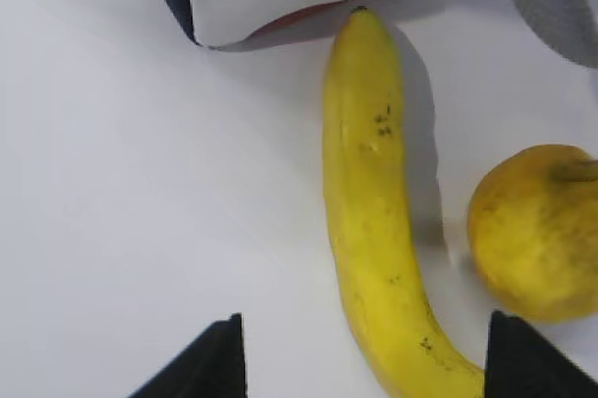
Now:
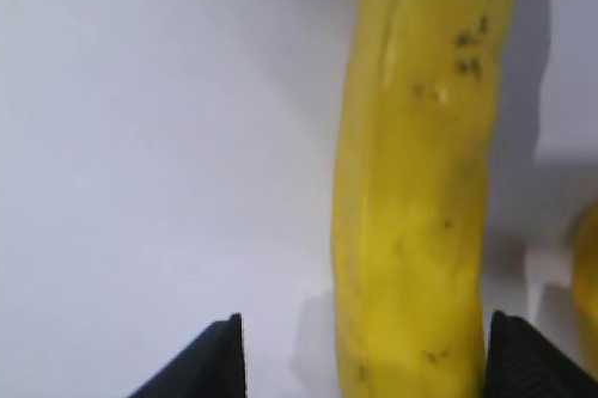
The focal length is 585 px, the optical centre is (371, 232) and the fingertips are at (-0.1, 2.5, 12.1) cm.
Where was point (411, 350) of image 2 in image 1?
[380, 279]
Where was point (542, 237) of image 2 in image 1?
[451, 220]
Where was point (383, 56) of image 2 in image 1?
[341, 133]
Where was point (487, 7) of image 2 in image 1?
[389, 101]
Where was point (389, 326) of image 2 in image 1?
[365, 264]
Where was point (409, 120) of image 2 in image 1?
[359, 162]
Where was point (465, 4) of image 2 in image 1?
[377, 101]
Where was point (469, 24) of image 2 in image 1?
[381, 110]
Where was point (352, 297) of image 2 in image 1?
[345, 257]
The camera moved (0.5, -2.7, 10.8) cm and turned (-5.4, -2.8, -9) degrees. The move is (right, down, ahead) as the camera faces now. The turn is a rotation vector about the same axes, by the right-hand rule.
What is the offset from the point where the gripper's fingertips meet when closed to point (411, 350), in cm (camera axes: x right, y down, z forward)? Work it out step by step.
Match in image 1: (380, 279)
Lens distortion: small
Without the rotation = (380, 279) rotated by (5.4, 2.8, 9) degrees = (405, 227)
Disparity in y = 227 − 350 = -123 px
Pixels from centre = 227 − 232 = -5 px
Depth = (focal length × move down − pixels from centre × move ahead) / disparity = (585 × (-2.7) − (-5) × 10.8) / (-123) = (-1579.5 − (-54)) / (-123) = -1525.5 / (-123) = 12.4 cm
Right of the camera = (x − centre x) × depth / focal length = (411 − 371) × 12.4 / 585 = 0.8 cm
Down from the camera = (y − centre y) × depth / focal length = (350 − 232) × 12.4 / 585 = 2.5 cm
From the fingertips = (right, down, depth) − fingertips = (0.8, 2.5, 12.4) − (-0.1, 2.5, 12.1) = (0.9, 0.0, 0.3) cm
Would the fingertips close on that exact spot? yes
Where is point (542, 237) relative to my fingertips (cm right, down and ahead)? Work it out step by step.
Match in image 1: (451, 220)
Lens distortion: small
Without the rotation = (451, 220) rotated by (5.4, 2.8, 9) degrees = (486, 180)
Disparity in y = 180 − 237 = -57 px
Pixels from centre = 180 − 232 = -52 px
Depth = (focal length × move down − pixels from centre × move ahead) / disparity = (585 × (-2.7) − (-52) × 10.8) / (-57) = (-1579.5 − (-561.6)) / (-57) = -1017.9 / (-57) = 17.9 cm
Right of the camera = (x − centre x) × depth / focal length = (542 − 371) × 17.9 / 585 = 5.2 cm
Down from the camera = (y − centre y) × depth / focal length = (237 − 232) × 17.9 / 585 = 0.2 cm
From the fingertips = (right, down, depth) − fingertips = (5.2, 0.2, 17.9) − (-0.1, 2.5, 12.1) = (5.3, -2.3, 5.8) cm
Would the fingertips close on that exact spot? no
